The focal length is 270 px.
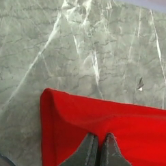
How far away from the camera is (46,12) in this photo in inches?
9.28

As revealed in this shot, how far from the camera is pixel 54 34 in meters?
0.236

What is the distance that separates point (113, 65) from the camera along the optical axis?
269mm

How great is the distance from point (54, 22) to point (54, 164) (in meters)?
0.119

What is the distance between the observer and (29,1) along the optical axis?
22.9 centimetres

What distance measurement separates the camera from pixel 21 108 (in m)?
0.209

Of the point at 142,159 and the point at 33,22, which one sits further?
the point at 142,159

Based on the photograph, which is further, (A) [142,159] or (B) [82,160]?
(A) [142,159]

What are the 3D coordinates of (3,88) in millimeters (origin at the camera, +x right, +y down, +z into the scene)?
(-58, 4, 204)

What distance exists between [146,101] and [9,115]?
150 mm

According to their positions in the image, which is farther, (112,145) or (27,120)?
(27,120)

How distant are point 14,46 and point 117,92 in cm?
10.8

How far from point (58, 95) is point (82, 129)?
3.9 cm

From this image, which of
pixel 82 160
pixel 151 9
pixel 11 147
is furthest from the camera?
pixel 151 9

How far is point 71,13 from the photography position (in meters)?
0.251

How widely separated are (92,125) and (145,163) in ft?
0.324

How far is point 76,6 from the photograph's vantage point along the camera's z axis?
0.837ft

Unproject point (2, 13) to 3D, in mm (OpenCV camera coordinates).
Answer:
(-60, -52, 214)

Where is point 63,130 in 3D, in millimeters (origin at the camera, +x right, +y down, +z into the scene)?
(-15, 36, 206)

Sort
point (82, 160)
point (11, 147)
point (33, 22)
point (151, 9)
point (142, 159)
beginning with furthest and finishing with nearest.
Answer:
1. point (151, 9)
2. point (142, 159)
3. point (33, 22)
4. point (11, 147)
5. point (82, 160)

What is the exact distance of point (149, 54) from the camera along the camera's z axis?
30.3 cm

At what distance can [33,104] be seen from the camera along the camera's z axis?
21.4 centimetres

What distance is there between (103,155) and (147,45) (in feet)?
0.718
